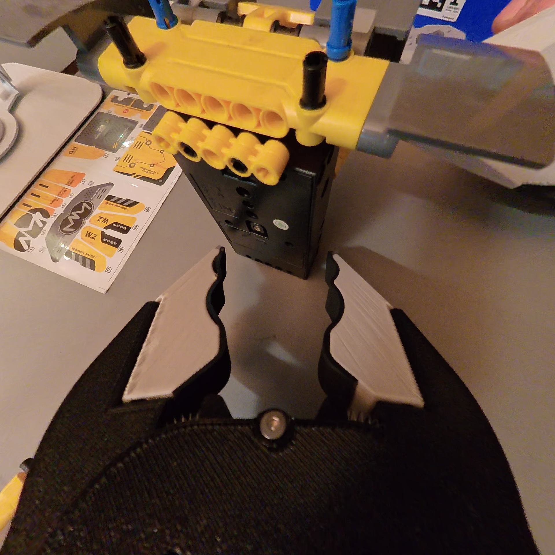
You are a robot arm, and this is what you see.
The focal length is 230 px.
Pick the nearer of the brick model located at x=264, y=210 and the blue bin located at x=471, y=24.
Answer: brick model
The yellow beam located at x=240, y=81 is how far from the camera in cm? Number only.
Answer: 5.6
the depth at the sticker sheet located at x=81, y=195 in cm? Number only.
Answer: 20.4
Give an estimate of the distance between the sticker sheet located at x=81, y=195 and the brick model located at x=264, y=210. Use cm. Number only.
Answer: 20.3
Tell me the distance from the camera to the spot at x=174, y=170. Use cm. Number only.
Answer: 20.6
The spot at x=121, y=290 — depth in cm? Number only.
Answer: 17.2
